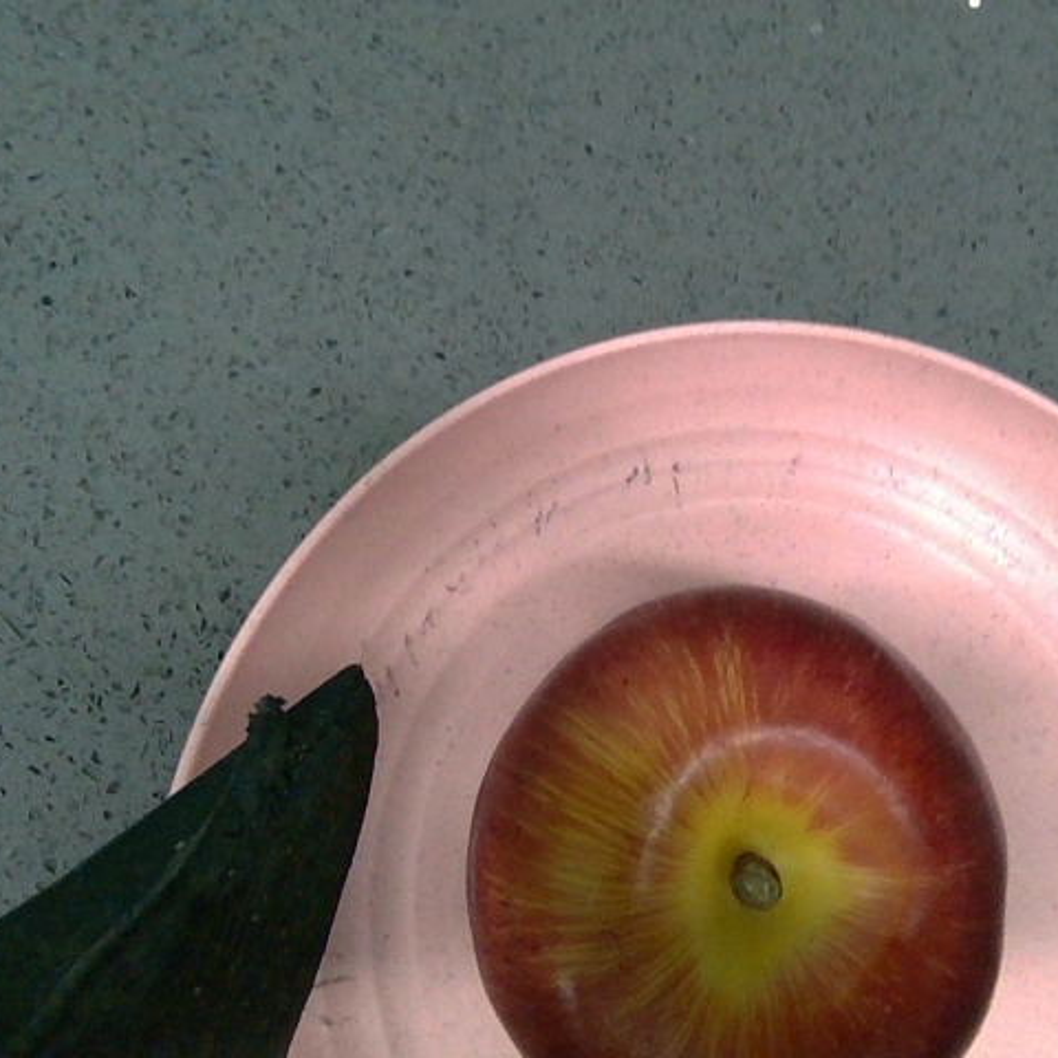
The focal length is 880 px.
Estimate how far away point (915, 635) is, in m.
0.194
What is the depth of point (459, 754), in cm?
17.5
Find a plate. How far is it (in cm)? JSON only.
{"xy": [871, 474], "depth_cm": 19.8}
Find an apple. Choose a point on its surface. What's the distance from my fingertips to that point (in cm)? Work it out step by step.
Where the fingertips would meet: at (742, 701), depth ≈ 10.2 cm
Apple: at (735, 838), depth ≈ 10.8 cm
Ahead = object depth − fingertip depth = 10.8 − 10.2 = 0.6 cm
Right of the fingertips ≈ 0.0 cm
Down from the fingertips ≈ 1.8 cm
Straight-line distance = √(ahead² + right² + down²) = √(0.6² + 0.0² + 1.8²) = 1.9 cm
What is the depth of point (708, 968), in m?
0.104
